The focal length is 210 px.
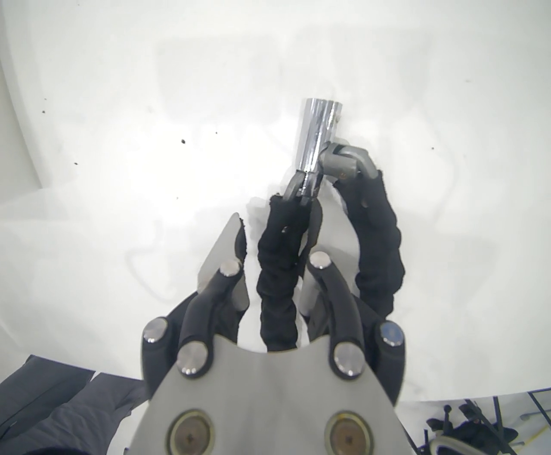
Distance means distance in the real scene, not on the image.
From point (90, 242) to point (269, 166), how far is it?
0.546ft

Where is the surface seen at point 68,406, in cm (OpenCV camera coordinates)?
(-66.3, 60.2, 57.1)

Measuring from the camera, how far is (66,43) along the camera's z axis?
0.353 ft

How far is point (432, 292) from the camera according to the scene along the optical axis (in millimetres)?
154

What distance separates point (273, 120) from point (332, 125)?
0.033m

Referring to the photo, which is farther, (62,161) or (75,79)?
(62,161)

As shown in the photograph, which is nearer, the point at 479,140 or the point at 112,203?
the point at 479,140

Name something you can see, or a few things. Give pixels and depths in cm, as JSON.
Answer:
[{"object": "chrome cylinder", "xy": [317, 134], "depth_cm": 10.9}]

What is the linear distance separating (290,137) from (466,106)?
3.77 inches

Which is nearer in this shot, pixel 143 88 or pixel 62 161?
pixel 143 88

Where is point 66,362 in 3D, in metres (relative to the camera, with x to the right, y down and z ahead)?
(-0.296, 0.202, 0.262)

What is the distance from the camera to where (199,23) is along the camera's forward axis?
0.101 meters

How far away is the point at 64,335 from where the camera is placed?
0.233m

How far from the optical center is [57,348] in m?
0.250

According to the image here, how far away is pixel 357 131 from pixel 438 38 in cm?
5.7

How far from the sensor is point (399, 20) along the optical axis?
0.300 feet

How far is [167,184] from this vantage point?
13.9cm

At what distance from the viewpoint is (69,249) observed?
0.173 meters
